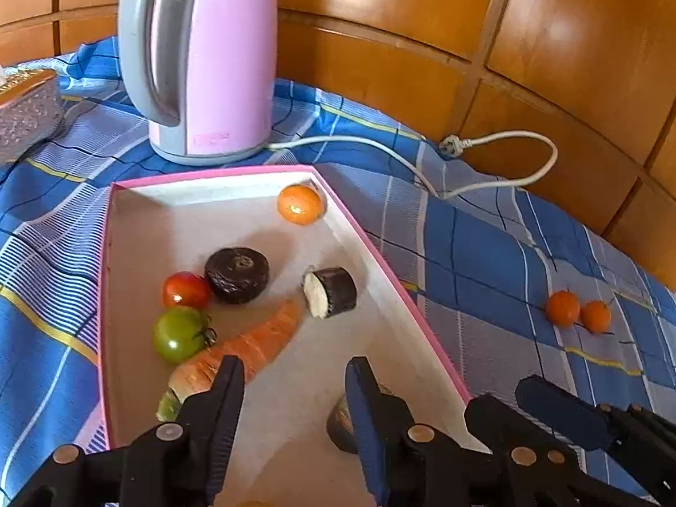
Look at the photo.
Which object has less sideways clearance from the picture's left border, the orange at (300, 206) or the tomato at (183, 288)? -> the tomato
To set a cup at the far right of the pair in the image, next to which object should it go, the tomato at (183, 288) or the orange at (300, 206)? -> the orange
